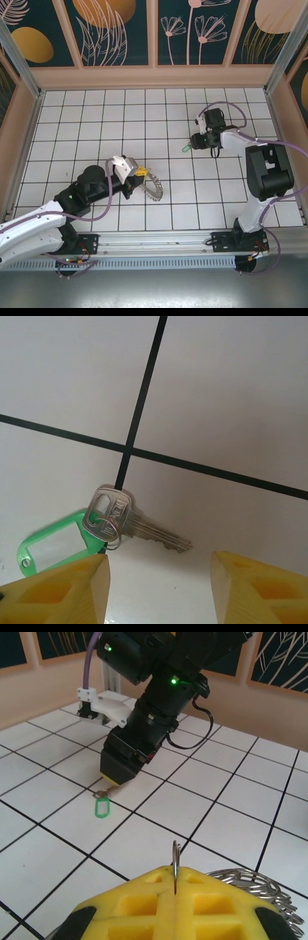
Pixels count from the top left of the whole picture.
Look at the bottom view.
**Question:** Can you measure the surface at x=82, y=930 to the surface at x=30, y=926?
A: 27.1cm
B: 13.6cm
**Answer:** A

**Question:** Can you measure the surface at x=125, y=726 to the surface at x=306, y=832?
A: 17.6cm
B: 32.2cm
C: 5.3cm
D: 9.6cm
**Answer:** B

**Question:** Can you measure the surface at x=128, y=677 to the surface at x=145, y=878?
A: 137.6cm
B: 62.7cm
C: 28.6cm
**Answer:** C

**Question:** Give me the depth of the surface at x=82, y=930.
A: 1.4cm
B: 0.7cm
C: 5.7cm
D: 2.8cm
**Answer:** C

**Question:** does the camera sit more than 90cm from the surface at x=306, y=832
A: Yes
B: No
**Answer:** B

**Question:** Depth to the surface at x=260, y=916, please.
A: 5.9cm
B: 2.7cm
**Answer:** A

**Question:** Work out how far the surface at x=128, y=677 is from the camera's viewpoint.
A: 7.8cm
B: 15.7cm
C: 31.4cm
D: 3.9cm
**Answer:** C

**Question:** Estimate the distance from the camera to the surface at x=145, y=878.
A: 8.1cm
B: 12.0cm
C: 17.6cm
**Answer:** A

